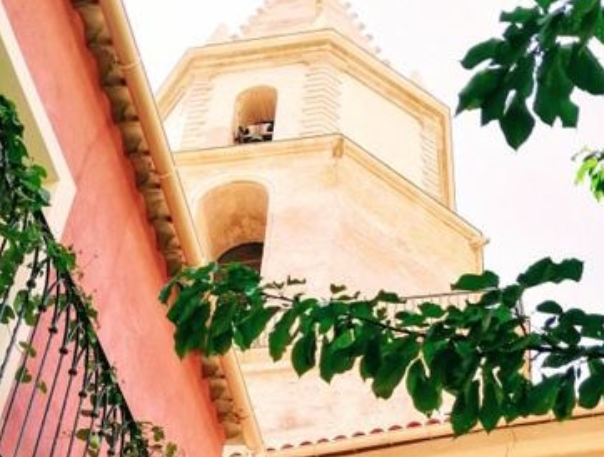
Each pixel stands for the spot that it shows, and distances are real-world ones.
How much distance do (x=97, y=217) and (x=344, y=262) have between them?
46.4 feet

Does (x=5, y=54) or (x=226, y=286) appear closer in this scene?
(x=226, y=286)

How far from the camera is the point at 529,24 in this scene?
3921 mm

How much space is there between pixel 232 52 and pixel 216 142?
3400 mm

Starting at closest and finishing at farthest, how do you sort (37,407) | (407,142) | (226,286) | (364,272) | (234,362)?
(226,286) → (37,407) → (234,362) → (364,272) → (407,142)

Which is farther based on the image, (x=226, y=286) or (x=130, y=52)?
(x=130, y=52)

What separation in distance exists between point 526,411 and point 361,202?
736 inches

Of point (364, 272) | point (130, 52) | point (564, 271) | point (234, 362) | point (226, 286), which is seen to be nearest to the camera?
point (564, 271)

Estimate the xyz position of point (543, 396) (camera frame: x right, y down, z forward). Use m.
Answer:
(0.86, 0.60, 4.29)

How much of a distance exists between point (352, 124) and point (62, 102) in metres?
19.3

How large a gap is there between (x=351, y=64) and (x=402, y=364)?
945 inches

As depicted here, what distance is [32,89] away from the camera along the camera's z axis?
6374 millimetres

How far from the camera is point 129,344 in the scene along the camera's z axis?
7.56m

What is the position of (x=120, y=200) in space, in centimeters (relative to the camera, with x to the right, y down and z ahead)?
(-114, -17, 769)

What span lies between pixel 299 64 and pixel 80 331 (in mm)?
22223

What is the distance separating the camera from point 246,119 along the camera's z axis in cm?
2787

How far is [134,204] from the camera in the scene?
792cm

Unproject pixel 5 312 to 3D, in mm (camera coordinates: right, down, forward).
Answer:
(-1285, 365, 5257)

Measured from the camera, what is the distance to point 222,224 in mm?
24564

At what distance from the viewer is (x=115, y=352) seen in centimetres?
729

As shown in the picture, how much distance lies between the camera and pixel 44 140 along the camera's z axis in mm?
6458

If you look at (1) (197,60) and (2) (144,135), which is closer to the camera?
(2) (144,135)

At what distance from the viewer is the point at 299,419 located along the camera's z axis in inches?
693
